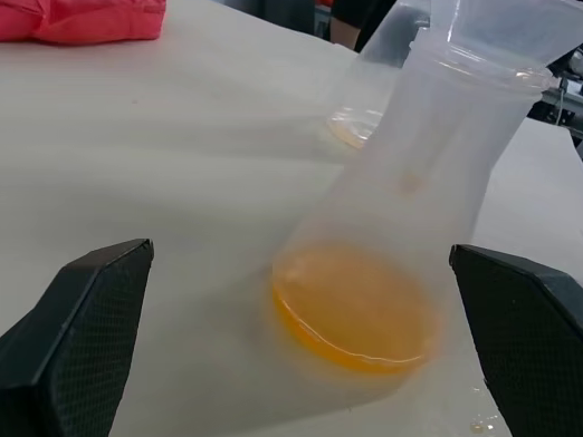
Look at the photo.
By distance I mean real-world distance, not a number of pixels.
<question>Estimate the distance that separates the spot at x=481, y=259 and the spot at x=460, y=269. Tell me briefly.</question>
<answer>Close to 1.0 cm.</answer>
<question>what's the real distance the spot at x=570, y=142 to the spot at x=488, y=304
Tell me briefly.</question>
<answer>69.8 cm or so.</answer>
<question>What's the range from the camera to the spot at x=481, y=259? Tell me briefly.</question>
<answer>Roughly 9.2 cm from the viewpoint.</answer>
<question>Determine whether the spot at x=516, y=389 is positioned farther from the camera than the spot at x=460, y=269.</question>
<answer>No</answer>
